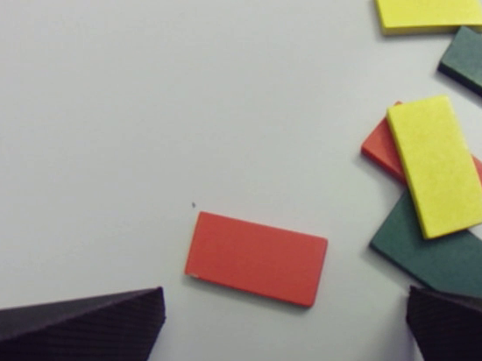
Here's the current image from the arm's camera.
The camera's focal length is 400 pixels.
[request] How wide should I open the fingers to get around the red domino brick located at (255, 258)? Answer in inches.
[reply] 0.8
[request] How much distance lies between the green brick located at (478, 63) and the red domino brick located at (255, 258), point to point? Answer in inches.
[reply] 4.0
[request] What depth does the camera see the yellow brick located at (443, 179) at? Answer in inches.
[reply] 4.3
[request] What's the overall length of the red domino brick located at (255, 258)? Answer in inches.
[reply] 1.6
